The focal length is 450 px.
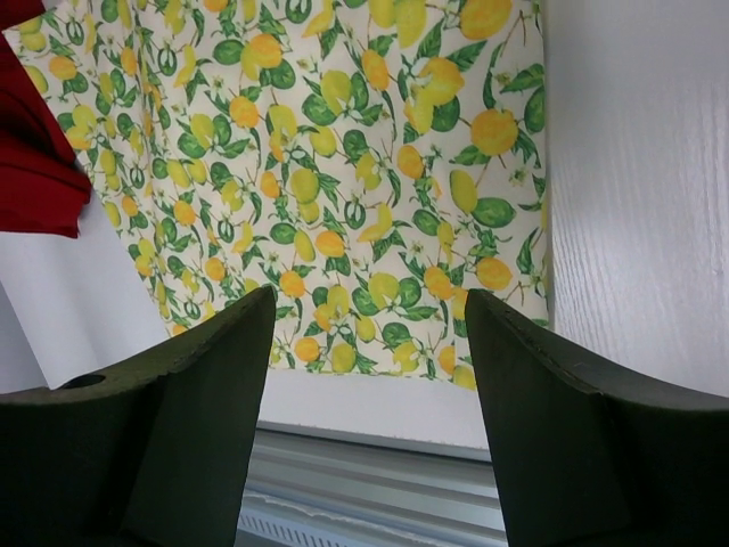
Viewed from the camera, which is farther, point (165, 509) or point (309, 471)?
point (309, 471)

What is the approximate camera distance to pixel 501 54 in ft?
0.711

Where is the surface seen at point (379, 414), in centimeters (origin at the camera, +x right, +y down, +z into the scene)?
(1.7, 11.2, 35.2)

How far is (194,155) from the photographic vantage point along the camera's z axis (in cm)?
36.2

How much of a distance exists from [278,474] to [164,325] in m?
0.190

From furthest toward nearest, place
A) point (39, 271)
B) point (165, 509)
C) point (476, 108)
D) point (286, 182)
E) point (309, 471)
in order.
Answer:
point (39, 271), point (309, 471), point (286, 182), point (476, 108), point (165, 509)

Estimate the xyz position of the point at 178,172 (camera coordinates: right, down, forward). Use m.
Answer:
(-0.150, -0.082, 0.375)

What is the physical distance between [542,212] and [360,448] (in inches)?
9.67

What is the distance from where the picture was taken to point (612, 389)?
0.068m

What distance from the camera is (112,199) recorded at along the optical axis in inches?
17.51

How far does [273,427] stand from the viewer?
1.386 feet

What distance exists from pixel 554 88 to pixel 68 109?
42.8cm

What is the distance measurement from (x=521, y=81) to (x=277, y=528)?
1.557 ft

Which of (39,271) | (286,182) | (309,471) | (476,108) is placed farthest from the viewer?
(39,271)

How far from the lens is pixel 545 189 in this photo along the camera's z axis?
0.796ft

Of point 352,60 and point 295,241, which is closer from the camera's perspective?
point 352,60

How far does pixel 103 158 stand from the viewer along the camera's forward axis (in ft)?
1.430

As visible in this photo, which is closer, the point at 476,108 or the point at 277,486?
the point at 476,108

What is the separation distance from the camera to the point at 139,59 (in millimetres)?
364

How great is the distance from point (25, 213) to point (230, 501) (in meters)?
0.502

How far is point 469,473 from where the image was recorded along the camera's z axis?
0.326 m

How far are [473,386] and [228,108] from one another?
0.860 ft

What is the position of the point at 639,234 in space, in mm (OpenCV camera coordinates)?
(144, -19, 226)
